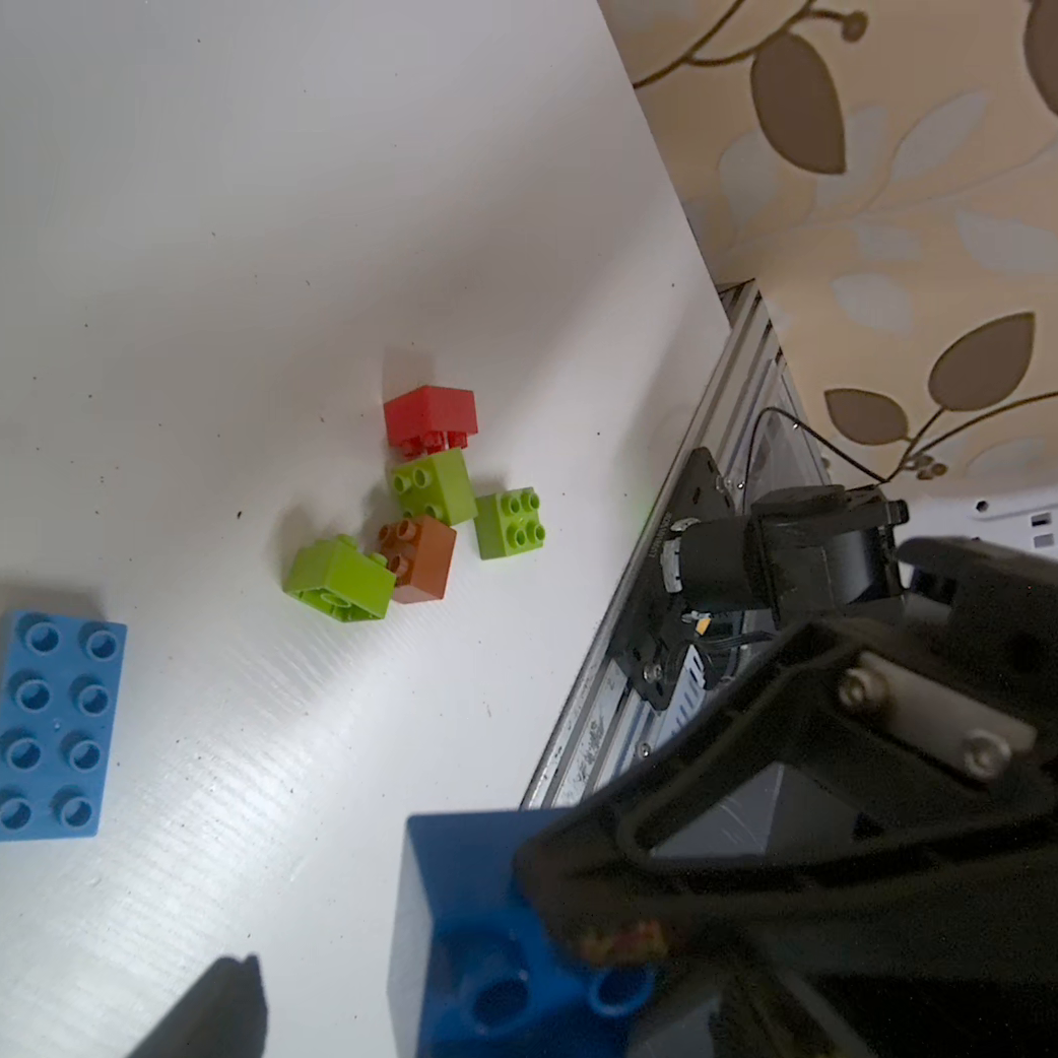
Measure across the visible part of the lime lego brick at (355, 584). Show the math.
Actual span: about 4.2 cm
Edge pixels: (297, 554), (389, 602)
Span in the image = sqrt((389 - 297)^2 + (602 - 554)^2) = 104 px
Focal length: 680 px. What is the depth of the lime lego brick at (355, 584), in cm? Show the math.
Distance = focal length * actual span / span in the image = 680 * 4.2 / 104 = 27.5 cm
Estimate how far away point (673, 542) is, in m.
0.477
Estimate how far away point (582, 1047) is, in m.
0.094
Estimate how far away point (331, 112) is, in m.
0.312
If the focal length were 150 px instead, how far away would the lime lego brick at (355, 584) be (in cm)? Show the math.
Distance = focal length * actual span / span in the image = 150 * 4.2 / 104 = 6.1 cm
